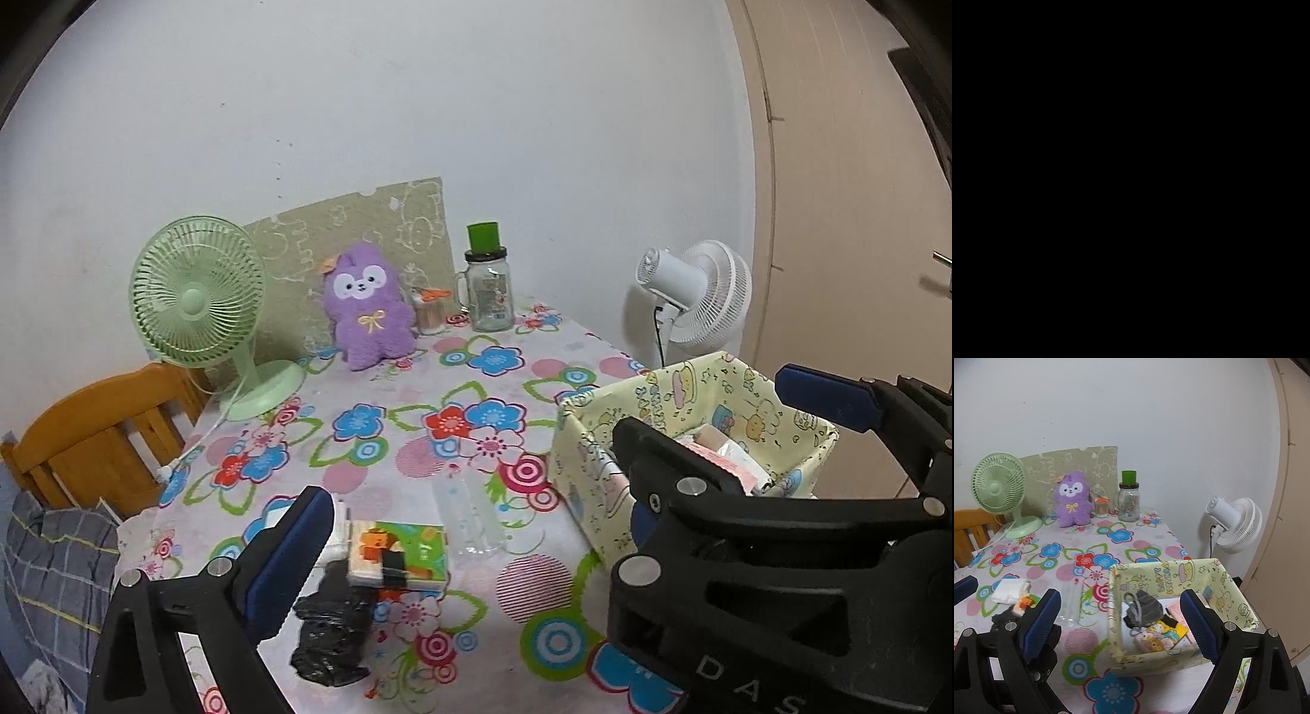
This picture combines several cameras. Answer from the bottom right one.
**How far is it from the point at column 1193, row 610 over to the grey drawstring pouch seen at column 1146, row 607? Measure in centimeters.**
17.0 centimeters

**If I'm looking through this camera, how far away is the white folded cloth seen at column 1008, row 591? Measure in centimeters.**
27.7 centimeters

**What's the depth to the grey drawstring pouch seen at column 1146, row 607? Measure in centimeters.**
24.5 centimeters

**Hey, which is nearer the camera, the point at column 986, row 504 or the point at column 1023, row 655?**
The point at column 1023, row 655

